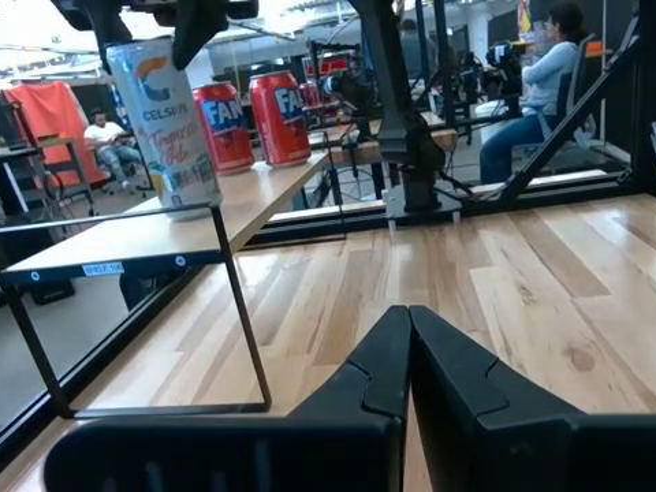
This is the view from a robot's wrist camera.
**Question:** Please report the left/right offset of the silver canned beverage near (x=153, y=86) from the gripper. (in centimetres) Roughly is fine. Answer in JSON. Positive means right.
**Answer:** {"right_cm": -19}

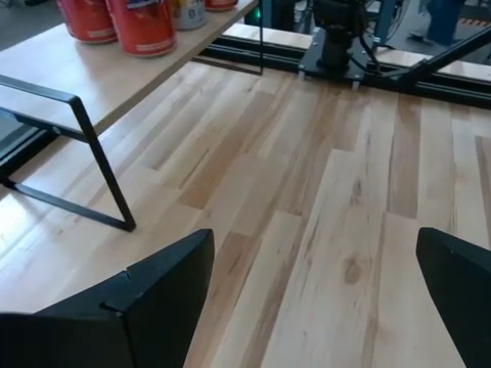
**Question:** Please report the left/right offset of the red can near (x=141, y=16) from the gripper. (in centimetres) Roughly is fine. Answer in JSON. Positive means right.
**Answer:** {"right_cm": -17}

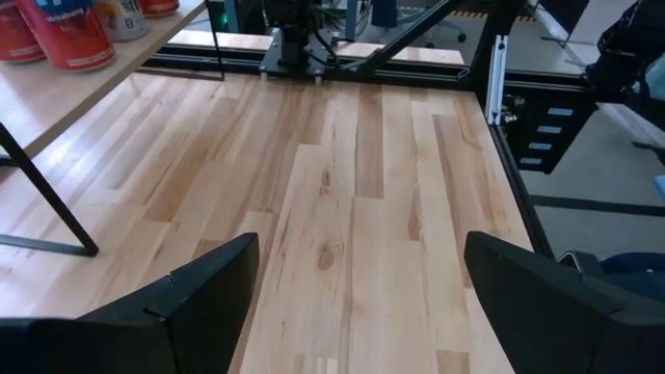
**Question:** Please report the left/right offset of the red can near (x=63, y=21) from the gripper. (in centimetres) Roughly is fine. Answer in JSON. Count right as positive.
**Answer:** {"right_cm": -28}

